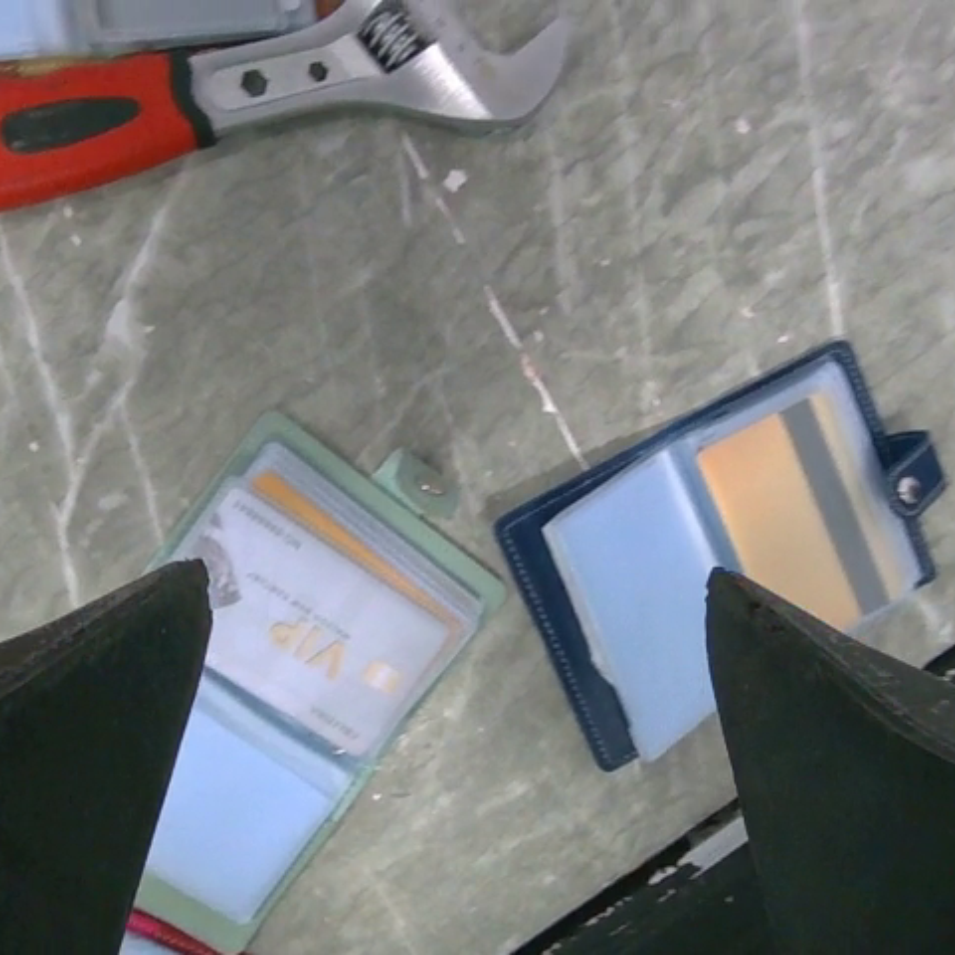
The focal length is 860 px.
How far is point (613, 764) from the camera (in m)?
0.31
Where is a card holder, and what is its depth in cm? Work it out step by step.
Location: (768, 488)
Opposite edges: (549, 653), (930, 442)
Size in pixels = √((930 - 549)² + (653 - 442)²) = 436 px
Actual size ≈ 16.2 cm
Depth = focal length · actual size / size in pixels = 860 · 16.2 / 436 = 32.0 cm
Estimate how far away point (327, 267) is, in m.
0.29
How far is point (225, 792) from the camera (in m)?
0.28
